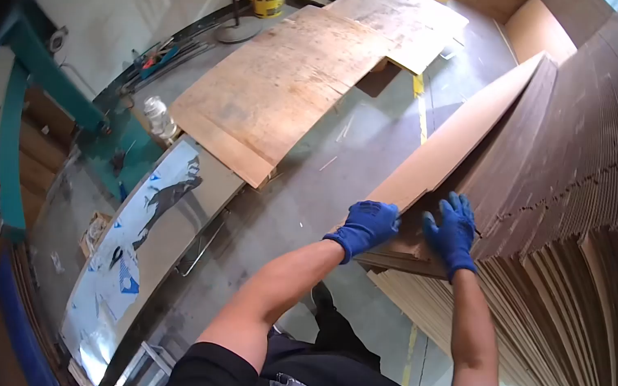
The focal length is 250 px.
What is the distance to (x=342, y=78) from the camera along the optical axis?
4.407 feet

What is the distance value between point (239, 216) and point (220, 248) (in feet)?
0.645

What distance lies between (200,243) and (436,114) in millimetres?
1770

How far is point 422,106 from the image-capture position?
1.592m

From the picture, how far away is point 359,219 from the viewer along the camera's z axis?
0.436 metres

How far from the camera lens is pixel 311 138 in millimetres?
1489

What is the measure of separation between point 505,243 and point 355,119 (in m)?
1.315

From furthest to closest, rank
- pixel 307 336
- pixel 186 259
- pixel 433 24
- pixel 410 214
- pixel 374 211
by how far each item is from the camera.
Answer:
pixel 433 24 > pixel 186 259 > pixel 307 336 > pixel 410 214 > pixel 374 211

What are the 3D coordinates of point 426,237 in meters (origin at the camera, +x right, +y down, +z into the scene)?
(0.232, 0.087, 0.453)

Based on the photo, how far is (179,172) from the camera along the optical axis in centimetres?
119.2

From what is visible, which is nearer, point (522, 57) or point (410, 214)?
point (410, 214)

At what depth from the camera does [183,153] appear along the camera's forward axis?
3.999ft

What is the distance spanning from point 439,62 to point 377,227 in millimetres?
1918

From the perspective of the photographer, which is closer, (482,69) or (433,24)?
(433,24)

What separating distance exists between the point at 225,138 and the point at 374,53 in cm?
107.3

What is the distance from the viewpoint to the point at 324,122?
1.526 meters

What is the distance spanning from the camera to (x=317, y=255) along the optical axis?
36.7 cm

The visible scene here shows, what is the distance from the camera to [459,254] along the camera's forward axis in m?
0.385

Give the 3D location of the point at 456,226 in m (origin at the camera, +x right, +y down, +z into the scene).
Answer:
(0.278, 0.060, 0.412)

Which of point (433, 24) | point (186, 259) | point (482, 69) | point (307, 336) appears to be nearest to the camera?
point (307, 336)

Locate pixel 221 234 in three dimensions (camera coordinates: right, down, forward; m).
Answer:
(-0.472, 0.215, 1.273)

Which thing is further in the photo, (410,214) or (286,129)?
(286,129)

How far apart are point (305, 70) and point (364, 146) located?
0.591 metres
